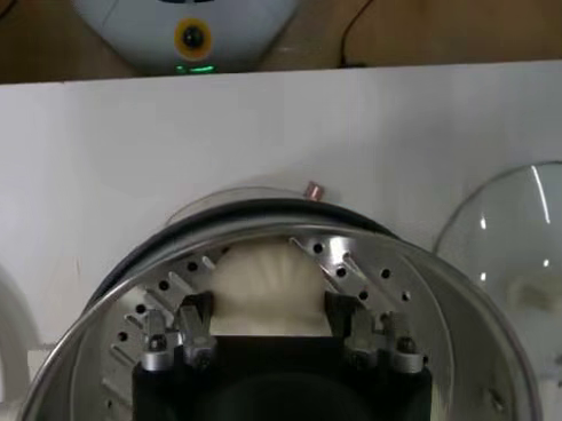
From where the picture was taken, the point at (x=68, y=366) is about 22.1 centimetres away.
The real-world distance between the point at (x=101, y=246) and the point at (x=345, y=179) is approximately 26.9 centimetres.
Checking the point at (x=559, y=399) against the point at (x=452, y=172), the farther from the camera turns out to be the point at (x=559, y=399).
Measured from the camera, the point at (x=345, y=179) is 41.6 centimetres away.
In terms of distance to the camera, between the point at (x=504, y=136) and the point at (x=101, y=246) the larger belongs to the point at (x=504, y=136).
